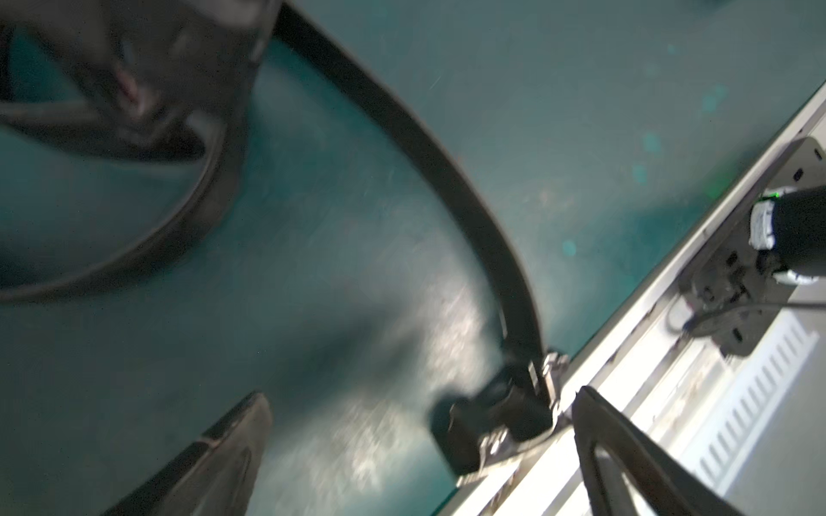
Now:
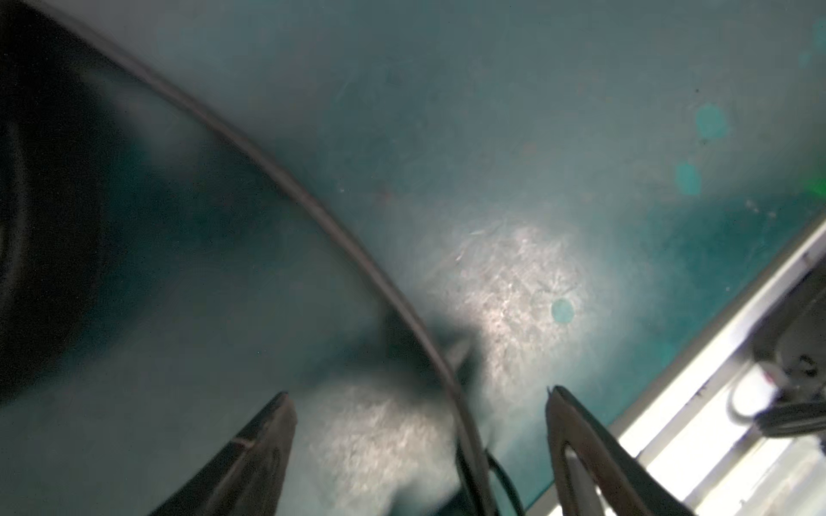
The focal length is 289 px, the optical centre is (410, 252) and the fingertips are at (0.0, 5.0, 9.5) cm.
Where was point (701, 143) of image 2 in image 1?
[646, 155]
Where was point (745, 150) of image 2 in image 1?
[670, 163]
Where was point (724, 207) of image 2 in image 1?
[660, 195]
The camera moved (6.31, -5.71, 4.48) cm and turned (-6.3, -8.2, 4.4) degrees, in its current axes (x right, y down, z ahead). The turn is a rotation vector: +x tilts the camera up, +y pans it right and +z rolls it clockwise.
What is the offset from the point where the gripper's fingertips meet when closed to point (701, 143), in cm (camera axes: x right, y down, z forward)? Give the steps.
Match in image 1: (646, 155)
Lens distortion: small
Without the rotation = (646, 155) rotated by (6.3, 8.2, -4.4) degrees = (729, 77)
Parallax in y = 77 − 143 = -66 px
Pixels from centre = 77 − 252 = -175 px
Depth = (focal length × move down − pixels from centre × move ahead) ÷ parallax = (289 × (-5.71) − (-175) × 4.48) ÷ (-66) = (-1650.19 − (-784)) ÷ (-66) = -866.19 ÷ (-66) = 13.1 cm
Right of the camera ≈ 13.3 cm
Down from the camera ≈ -4.6 cm
From the fingertips = (right, down, depth) − fingertips = (13.3, -4.6, 13.1) − (0.0, 5.0, 9.5) = (13.3, -9.6, 3.6) cm
Between the fingers? no
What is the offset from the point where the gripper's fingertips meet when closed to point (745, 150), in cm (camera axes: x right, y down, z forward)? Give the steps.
Match in image 1: (670, 163)
Lens distortion: small
Without the rotation = (670, 163) rotated by (6.3, 8.2, -4.4) degrees = (762, 82)
Parallax in y = 82 − 150 = -68 px
Pixels from centre = 82 − 252 = -170 px
Depth = (focal length × move down − pixels from centre × move ahead) ÷ parallax = (289 × (-5.71) − (-170) × 4.48) ÷ (-68) = (-1650.19 − (-761.6)) ÷ (-68) = -888.59 ÷ (-68) = 13.1 cm
Right of the camera ≈ 15.3 cm
Down from the camera ≈ -4.3 cm
From the fingertips = (right, down, depth) − fingertips = (15.3, -4.3, 13.1) − (0.0, 5.0, 9.5) = (15.3, -9.3, 3.6) cm
Between the fingers? no
